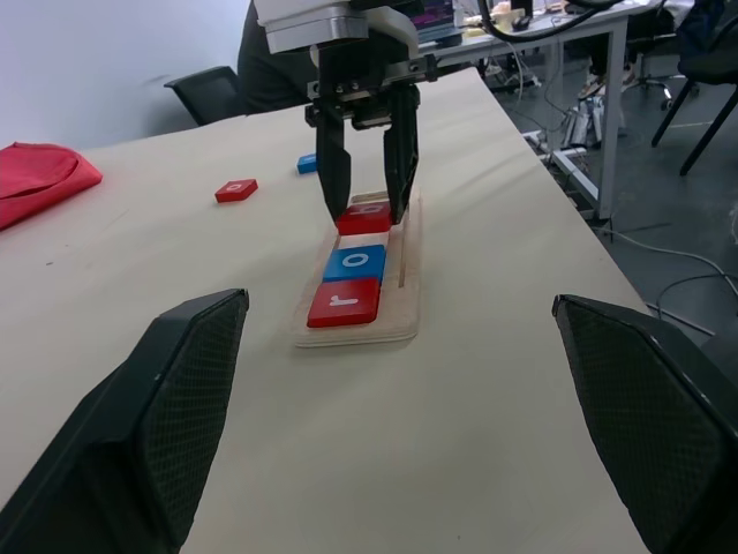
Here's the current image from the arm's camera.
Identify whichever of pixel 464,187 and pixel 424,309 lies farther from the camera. pixel 464,187
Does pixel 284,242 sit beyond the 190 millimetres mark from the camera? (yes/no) yes
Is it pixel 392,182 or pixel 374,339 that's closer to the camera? pixel 374,339
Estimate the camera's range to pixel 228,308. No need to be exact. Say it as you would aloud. ninety-two millimetres
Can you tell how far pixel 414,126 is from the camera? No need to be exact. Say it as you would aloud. two hundred sixty-four millimetres
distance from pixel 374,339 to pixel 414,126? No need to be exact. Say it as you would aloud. one hundred thirty-three millimetres
